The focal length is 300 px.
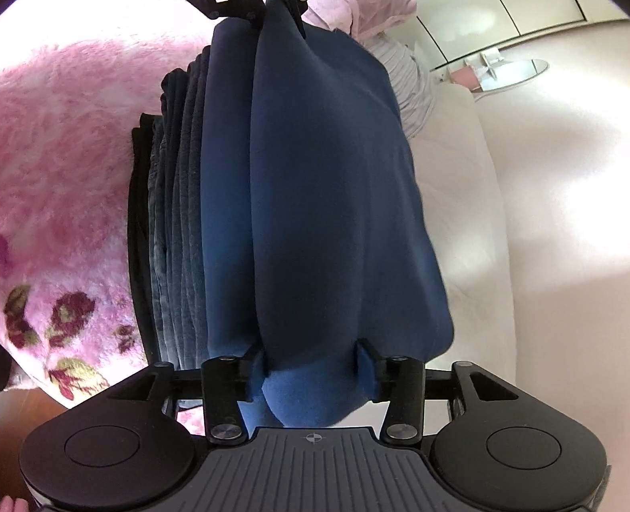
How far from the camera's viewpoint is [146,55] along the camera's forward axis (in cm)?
36.1

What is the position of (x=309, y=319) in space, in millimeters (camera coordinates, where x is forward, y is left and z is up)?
(115, 2, -25)

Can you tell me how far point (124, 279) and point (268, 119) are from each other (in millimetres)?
203

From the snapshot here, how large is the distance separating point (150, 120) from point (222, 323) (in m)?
0.281

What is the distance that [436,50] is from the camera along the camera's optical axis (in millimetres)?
1590

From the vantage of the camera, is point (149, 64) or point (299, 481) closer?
point (299, 481)

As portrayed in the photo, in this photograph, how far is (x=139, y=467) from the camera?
38 millimetres

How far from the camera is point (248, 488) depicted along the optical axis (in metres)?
0.038

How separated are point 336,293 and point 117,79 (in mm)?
462

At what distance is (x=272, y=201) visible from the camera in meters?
0.121

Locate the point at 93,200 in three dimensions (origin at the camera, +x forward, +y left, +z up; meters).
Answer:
(0.230, 0.216, 0.058)

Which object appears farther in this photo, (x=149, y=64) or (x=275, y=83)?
(x=149, y=64)

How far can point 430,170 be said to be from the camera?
2.429ft

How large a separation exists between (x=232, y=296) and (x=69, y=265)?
0.198 meters

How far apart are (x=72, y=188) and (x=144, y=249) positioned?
107mm

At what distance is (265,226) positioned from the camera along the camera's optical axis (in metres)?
0.120

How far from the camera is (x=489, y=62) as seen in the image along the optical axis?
1.357m

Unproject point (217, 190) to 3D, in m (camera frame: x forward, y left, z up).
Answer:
(0.129, 0.044, 0.030)

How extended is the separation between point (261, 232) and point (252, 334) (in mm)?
43

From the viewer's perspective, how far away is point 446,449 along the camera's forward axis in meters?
0.046

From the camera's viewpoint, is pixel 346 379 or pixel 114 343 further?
pixel 114 343

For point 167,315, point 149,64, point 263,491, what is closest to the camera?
point 263,491

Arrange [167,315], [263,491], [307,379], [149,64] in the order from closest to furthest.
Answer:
[263,491] → [307,379] → [167,315] → [149,64]
